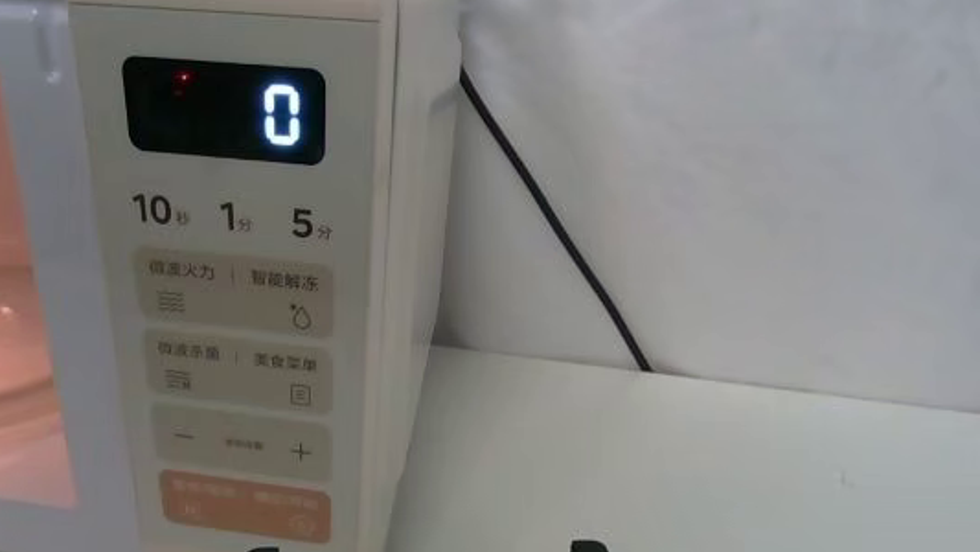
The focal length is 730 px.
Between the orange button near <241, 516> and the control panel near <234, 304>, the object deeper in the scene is the orange button.
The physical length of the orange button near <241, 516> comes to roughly 2.3 in.
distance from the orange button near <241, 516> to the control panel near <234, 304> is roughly 3.1 in
